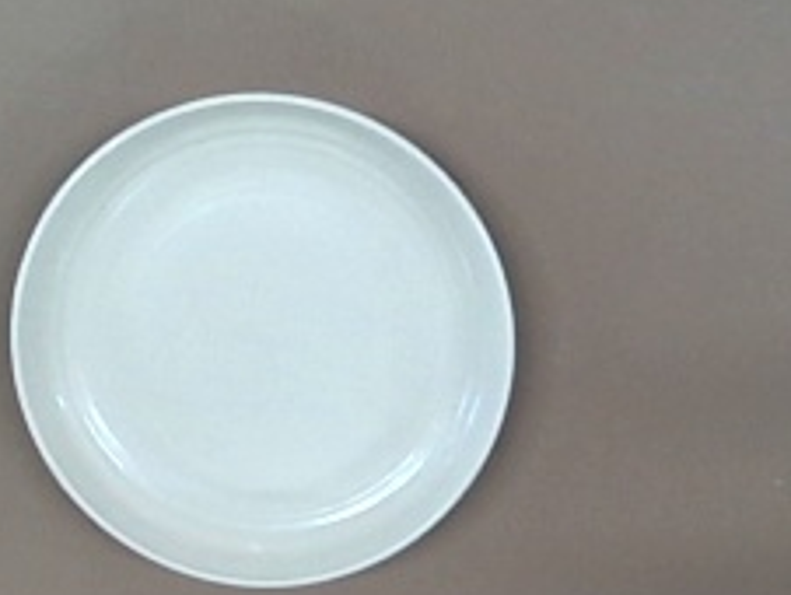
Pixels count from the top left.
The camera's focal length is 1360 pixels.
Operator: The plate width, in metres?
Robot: 0.199m
